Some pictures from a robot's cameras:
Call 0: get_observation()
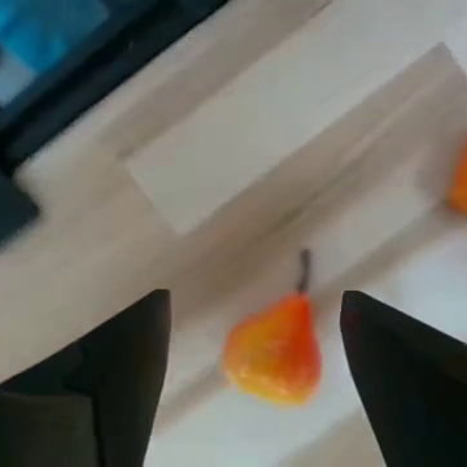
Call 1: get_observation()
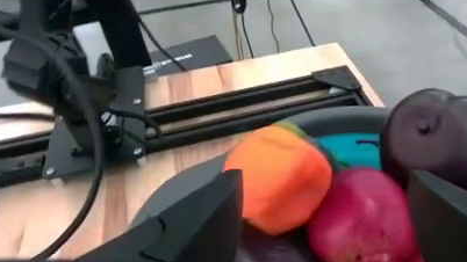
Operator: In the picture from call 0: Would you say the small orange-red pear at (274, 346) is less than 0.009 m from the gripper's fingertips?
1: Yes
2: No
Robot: 2
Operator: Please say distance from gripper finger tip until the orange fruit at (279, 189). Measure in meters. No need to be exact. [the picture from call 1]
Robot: 0.03 m.
